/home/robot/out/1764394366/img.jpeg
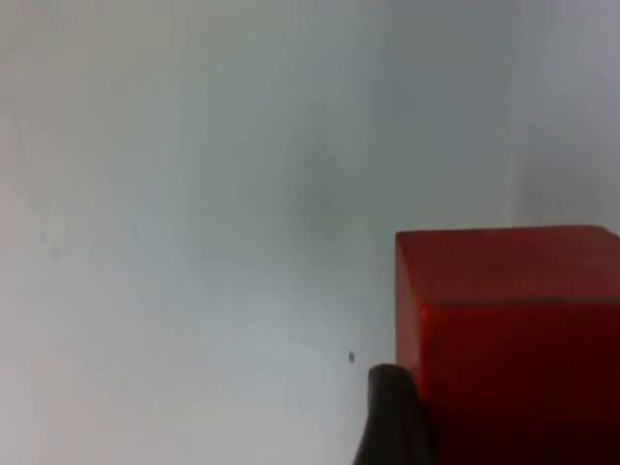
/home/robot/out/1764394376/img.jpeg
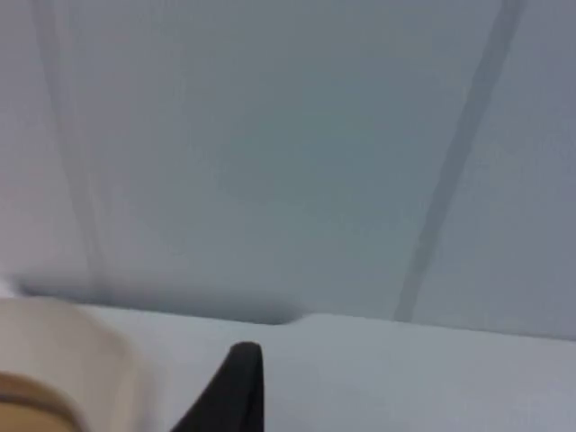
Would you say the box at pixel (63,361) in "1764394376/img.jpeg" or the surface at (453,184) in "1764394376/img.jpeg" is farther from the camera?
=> surface at (453,184) in "1764394376/img.jpeg"
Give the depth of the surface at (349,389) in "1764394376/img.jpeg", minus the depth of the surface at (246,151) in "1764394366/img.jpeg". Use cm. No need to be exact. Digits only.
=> 44
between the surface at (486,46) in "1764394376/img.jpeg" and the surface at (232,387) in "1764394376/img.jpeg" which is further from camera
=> surface at (486,46) in "1764394376/img.jpeg"
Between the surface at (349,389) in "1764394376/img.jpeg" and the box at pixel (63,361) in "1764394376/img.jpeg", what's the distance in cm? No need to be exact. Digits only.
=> 35
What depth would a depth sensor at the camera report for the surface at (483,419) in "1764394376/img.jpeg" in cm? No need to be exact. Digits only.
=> 62
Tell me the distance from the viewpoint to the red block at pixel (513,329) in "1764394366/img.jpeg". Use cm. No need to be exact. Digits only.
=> 10
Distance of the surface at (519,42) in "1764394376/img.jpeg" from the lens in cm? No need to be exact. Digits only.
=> 46
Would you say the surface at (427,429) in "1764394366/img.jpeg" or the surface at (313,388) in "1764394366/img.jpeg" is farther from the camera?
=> surface at (313,388) in "1764394366/img.jpeg"
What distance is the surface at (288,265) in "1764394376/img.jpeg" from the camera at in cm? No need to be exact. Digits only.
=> 68
